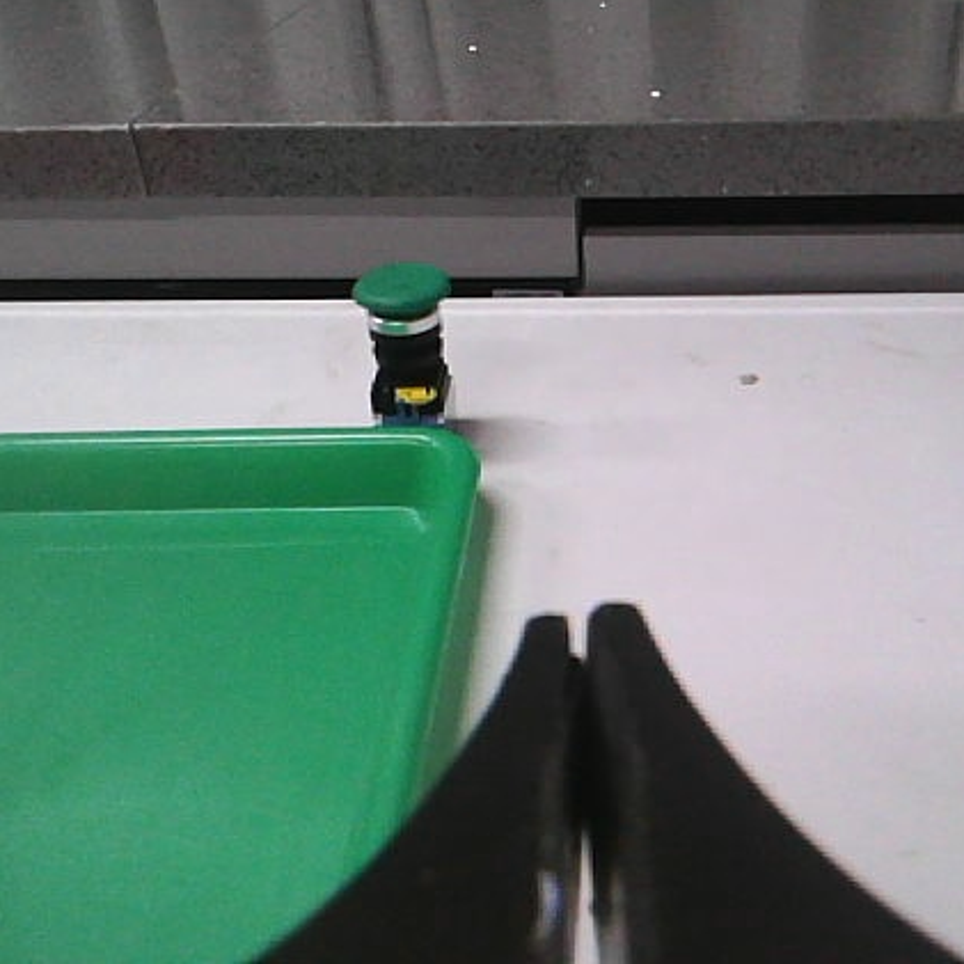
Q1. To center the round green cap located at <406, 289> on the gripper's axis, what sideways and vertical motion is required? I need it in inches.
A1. Left 2.8 inches, down 1.9 inches

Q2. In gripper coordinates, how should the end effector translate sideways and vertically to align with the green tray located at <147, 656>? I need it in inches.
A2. Left 5.7 inches, down 5.6 inches

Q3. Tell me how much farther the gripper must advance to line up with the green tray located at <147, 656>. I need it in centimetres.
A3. 22.1 centimetres

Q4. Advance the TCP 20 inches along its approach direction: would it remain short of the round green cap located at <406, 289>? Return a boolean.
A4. False

